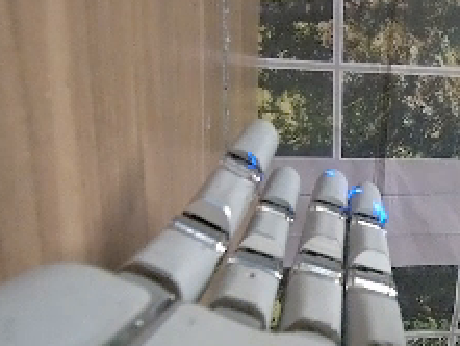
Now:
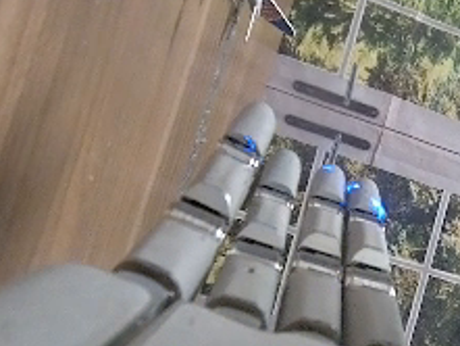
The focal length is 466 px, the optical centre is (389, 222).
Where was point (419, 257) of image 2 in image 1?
out of view
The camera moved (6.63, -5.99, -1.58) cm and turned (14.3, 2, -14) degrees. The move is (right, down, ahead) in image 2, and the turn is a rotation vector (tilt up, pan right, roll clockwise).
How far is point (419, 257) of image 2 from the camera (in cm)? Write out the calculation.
Same point in image 1: out of view, so can't triangulate
Depth by eye: about 68.9 cm
